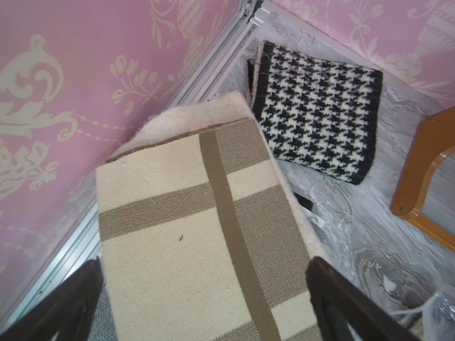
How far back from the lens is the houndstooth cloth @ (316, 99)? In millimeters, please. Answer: approx. 341 mm
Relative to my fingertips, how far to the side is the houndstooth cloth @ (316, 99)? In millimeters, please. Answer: right: 178 mm
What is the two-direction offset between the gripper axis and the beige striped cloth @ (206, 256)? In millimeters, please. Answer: right: 1 mm, down: 127 mm
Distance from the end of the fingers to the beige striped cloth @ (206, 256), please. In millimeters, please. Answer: approx. 164 mm
